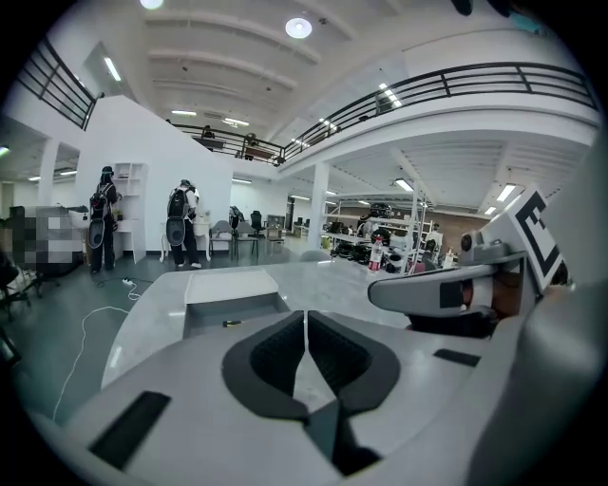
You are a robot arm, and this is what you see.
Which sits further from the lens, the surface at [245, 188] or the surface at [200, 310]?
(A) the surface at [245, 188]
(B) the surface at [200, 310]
(A) the surface at [245, 188]
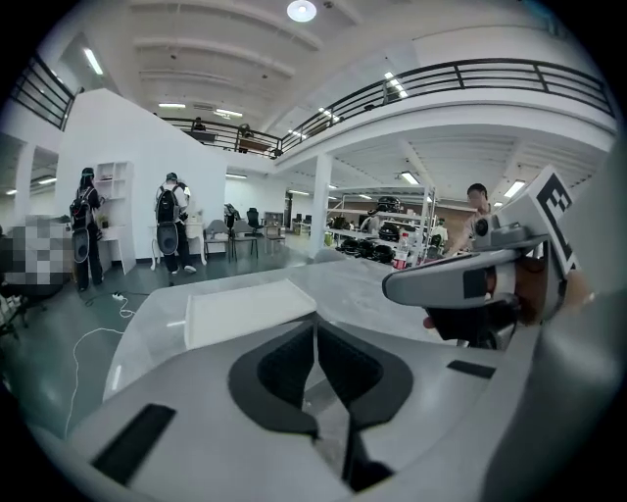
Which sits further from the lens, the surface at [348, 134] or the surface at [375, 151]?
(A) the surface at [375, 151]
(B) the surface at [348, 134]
(A) the surface at [375, 151]
